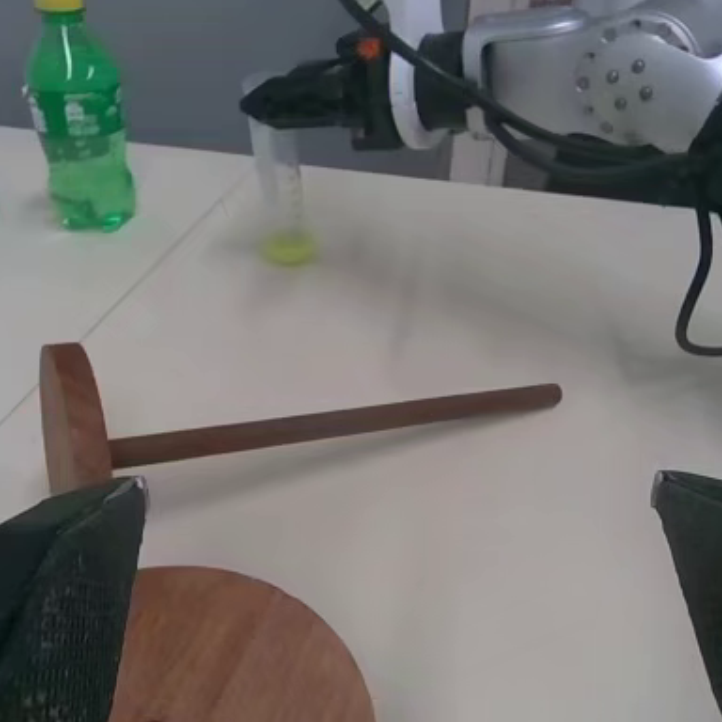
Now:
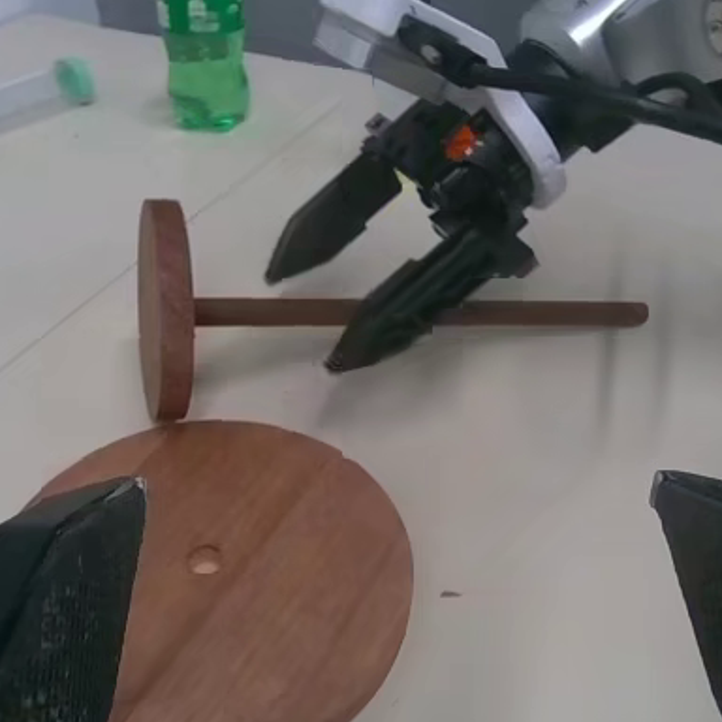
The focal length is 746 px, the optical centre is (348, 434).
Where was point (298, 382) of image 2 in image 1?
[224, 515]
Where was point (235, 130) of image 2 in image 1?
[124, 228]
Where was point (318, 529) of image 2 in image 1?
[268, 684]
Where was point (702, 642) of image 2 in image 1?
on the gripper
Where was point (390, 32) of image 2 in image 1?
moved
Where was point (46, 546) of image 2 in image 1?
on the gripper
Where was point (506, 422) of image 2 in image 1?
[441, 529]
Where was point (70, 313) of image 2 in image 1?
out of view
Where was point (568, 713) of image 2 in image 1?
out of view
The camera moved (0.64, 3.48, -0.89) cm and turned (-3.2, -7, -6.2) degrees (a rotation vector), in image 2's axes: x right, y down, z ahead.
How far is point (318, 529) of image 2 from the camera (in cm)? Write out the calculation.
Same point in image 1: (268, 684)
Lens distortion: small
Corrected for the turn = (268, 684) rotated by (3.2, 7, 6.2) degrees = (336, 632)
Disparity in y = 632 - 529 = 103 px
Pixels from centre = 632 - 434 = 198 px
Depth = (focal length · move down - pixels from centre · move ahead) / disparity = (746 · 3.48 - 198 · (-0.89)) / 103 = (2596.08 - (-176.22)) / 103 = 2772.3 / 103 = 26.9 cm
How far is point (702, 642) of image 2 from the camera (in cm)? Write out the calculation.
Same point in image 1: it moves with the camera, so can't triangulate
Depth by eye ≈ 8.9 cm
